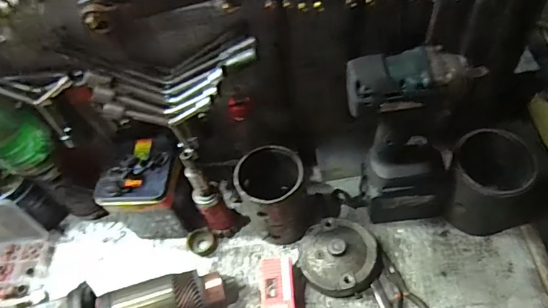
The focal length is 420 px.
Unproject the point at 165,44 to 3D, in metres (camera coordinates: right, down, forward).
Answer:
(-0.130, -0.134, 0.562)

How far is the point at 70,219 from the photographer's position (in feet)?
2.446

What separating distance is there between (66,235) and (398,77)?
0.584 metres

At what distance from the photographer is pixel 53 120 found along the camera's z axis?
587mm

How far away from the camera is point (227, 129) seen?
635 mm

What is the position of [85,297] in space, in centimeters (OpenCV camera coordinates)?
(-23.3, 18.1, 56.0)

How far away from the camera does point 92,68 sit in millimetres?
533

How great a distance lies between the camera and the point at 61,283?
2.205 feet

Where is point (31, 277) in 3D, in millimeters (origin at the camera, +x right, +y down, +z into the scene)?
(-356, 187, 680)

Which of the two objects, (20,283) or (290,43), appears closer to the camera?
(290,43)

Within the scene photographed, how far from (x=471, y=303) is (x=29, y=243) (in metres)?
0.676

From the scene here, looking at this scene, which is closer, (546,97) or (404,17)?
(404,17)

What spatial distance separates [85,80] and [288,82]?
9.33 inches

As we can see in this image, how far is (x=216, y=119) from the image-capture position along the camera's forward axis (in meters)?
0.641

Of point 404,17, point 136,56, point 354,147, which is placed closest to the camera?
point 404,17

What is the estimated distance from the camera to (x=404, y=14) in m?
0.492

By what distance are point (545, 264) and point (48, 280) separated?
0.738m

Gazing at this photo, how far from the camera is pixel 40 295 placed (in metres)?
0.594

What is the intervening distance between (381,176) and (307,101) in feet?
0.490

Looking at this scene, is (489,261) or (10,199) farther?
(10,199)

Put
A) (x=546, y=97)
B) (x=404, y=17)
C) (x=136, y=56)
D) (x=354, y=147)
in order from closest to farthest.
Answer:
(x=404, y=17)
(x=136, y=56)
(x=354, y=147)
(x=546, y=97)

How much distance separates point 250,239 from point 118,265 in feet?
0.666

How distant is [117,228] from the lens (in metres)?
0.717
